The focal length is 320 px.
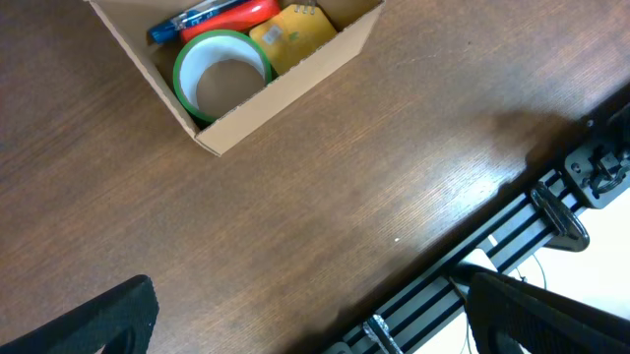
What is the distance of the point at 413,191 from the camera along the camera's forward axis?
1.171 feet

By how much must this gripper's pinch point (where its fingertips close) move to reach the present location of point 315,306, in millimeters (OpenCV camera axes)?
(0, 103, 245)

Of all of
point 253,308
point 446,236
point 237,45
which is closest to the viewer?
point 237,45

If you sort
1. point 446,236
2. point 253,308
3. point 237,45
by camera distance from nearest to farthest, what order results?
point 237,45
point 253,308
point 446,236

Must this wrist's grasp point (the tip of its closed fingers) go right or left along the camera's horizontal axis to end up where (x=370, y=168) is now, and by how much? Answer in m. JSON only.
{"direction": "right", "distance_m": 0.061}

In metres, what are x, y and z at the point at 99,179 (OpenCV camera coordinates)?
(-0.222, 0.002, 0.326)

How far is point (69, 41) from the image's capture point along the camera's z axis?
0.331m

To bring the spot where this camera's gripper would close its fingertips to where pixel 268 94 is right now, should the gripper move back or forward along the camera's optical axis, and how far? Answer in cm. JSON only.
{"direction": "forward", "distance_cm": 17.3}

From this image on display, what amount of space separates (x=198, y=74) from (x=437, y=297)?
0.344 metres

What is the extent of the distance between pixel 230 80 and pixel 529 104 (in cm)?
34.7

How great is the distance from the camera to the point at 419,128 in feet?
1.187

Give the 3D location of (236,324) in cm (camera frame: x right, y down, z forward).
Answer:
(-8.2, 15.3, 33.1)

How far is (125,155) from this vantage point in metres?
0.330

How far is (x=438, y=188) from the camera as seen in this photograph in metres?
0.360

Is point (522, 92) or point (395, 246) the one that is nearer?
point (395, 246)

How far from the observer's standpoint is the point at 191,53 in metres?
0.298

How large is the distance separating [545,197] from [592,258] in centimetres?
11.3

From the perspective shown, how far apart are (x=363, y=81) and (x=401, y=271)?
21.6 centimetres

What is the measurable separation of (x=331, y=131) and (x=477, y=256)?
0.666 ft

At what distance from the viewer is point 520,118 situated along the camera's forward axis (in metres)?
0.374

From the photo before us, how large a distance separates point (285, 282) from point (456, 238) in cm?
19.6

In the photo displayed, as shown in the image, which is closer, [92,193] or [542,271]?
[92,193]

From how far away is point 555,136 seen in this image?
37.7 cm

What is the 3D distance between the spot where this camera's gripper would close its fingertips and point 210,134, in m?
0.193

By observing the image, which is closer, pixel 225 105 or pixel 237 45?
pixel 237 45

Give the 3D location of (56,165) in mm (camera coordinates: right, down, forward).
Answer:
(-265, -12, 323)

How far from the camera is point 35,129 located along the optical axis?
0.323 metres
